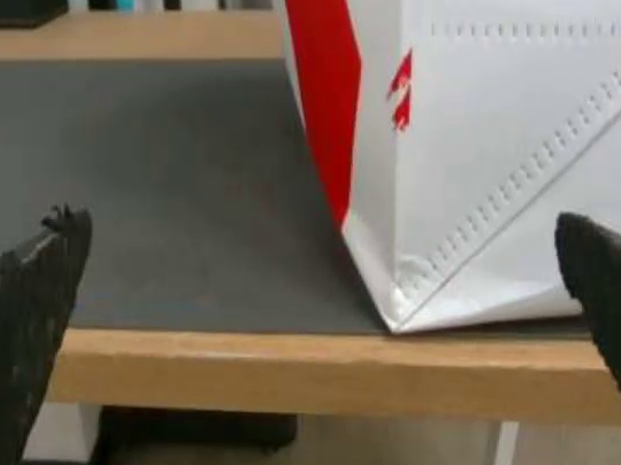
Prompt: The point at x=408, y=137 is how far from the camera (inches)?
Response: 9.6 in

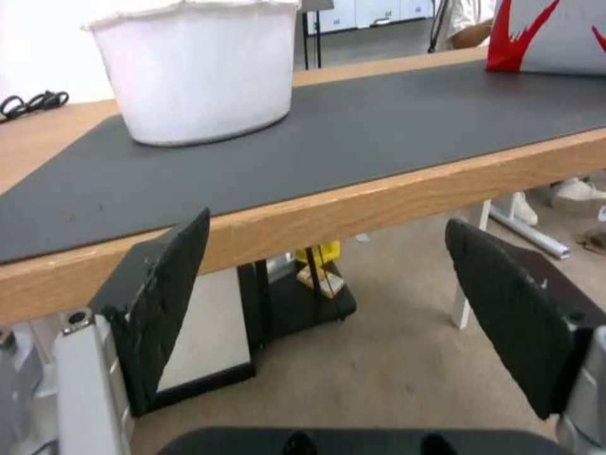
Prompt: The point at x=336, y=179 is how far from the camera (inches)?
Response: 8.8 in

